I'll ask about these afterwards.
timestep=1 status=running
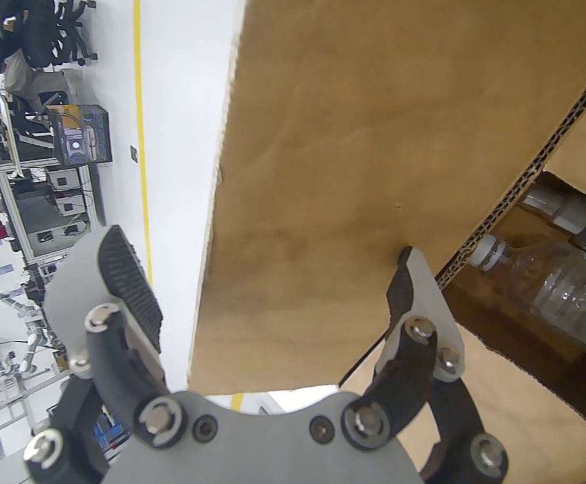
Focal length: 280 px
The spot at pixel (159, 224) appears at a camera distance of 2.1 m.
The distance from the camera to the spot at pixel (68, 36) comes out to 1.8 m.
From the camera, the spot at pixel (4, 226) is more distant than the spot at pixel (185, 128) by 0.9 m.
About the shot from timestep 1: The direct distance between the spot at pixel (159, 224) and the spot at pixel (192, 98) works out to 1.1 m.
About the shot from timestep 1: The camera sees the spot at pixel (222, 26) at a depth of 1.1 m.
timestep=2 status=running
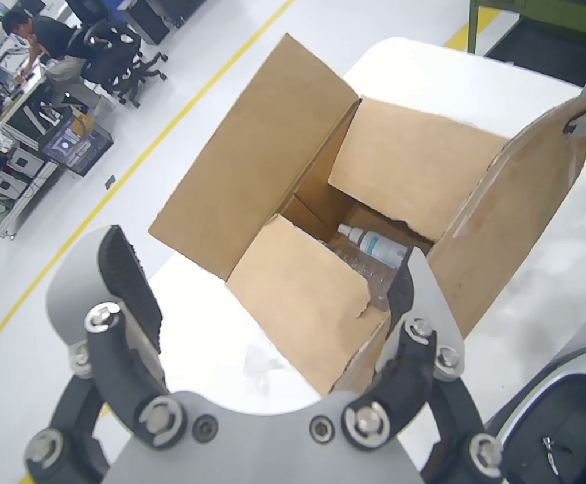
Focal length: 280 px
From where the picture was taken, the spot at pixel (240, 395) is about 0.5 m away.
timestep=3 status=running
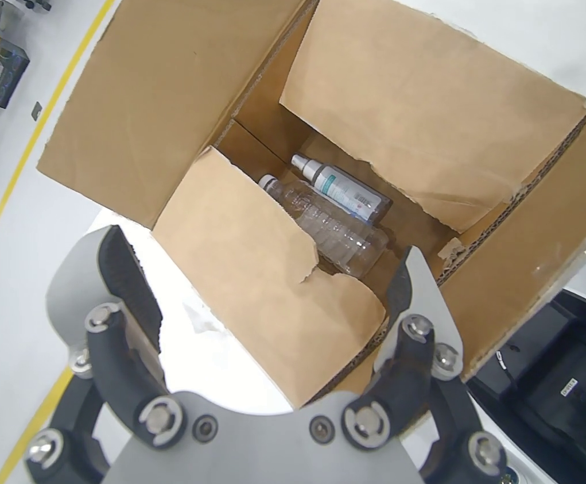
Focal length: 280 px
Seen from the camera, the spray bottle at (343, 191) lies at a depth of 0.3 m.
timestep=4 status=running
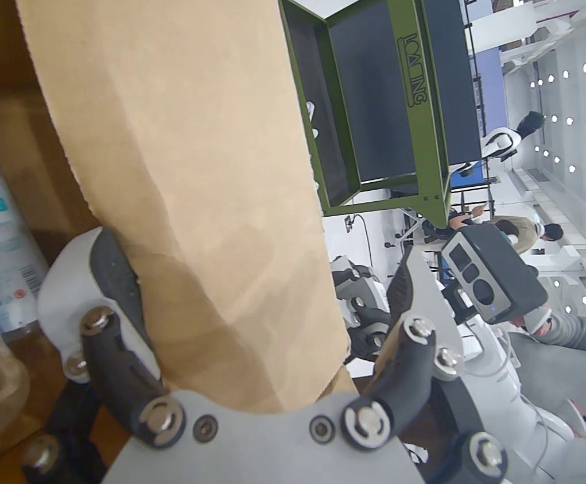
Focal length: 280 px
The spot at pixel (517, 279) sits 0.2 m from the camera.
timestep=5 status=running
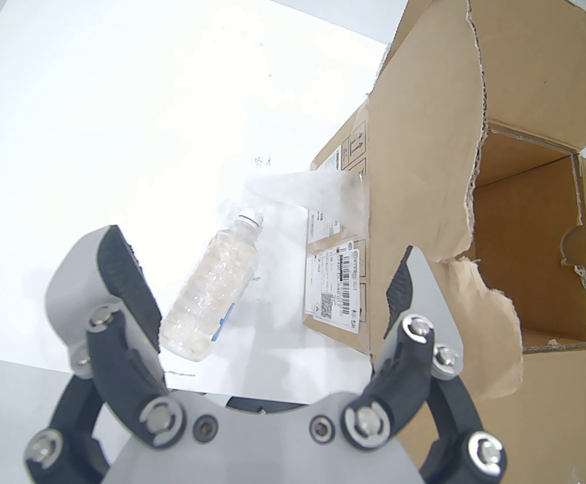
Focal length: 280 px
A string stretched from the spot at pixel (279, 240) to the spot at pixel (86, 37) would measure 0.4 m.
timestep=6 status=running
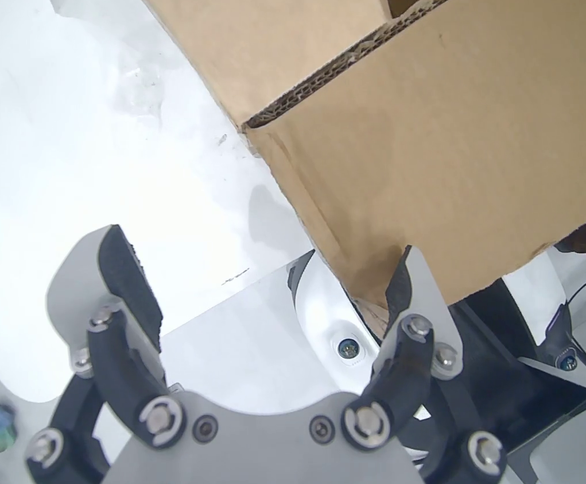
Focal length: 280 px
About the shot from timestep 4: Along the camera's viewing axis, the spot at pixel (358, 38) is 1.0 m out.
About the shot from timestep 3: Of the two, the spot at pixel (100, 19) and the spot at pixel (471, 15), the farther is the spot at pixel (100, 19).
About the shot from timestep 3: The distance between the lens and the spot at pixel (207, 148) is 0.3 m.
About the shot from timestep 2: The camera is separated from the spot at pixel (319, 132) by 0.4 m.
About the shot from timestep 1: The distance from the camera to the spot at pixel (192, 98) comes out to 1.4 m.
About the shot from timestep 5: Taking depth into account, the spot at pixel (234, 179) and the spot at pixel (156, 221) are 0.1 m apart.
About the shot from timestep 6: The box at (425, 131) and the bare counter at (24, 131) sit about 0.4 m from each other.
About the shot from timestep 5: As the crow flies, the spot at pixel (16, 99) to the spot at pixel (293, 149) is 0.4 m.
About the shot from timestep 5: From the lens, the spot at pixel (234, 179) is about 0.4 m away.
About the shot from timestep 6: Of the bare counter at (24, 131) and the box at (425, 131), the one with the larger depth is the bare counter.
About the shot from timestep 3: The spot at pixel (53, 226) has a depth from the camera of 1.5 m.
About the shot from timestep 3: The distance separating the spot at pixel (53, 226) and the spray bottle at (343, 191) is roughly 1.9 m.
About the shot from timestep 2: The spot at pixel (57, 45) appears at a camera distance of 2.2 m.
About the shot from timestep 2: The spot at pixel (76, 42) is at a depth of 2.2 m.
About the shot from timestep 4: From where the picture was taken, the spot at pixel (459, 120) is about 1.1 m away.
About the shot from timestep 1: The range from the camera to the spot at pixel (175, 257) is 2.1 m.
